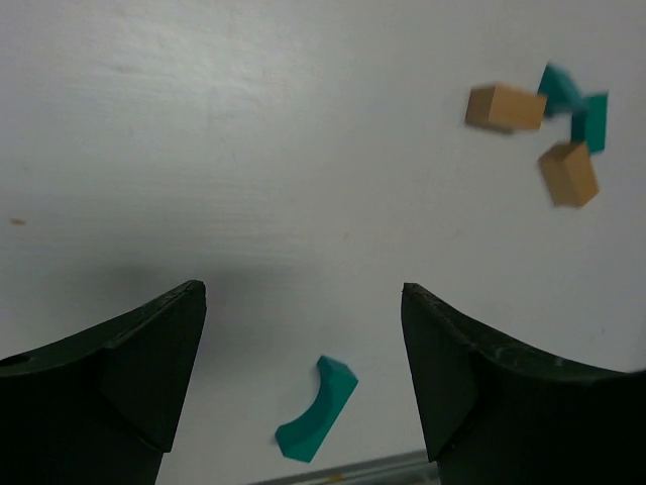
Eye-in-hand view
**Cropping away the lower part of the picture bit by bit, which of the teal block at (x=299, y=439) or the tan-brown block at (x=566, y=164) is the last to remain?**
the tan-brown block

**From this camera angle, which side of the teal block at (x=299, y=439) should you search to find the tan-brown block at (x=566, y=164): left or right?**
right

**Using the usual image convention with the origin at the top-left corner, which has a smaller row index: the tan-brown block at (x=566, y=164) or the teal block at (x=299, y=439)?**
the tan-brown block

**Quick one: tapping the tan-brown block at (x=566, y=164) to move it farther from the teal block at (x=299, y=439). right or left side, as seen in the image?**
left

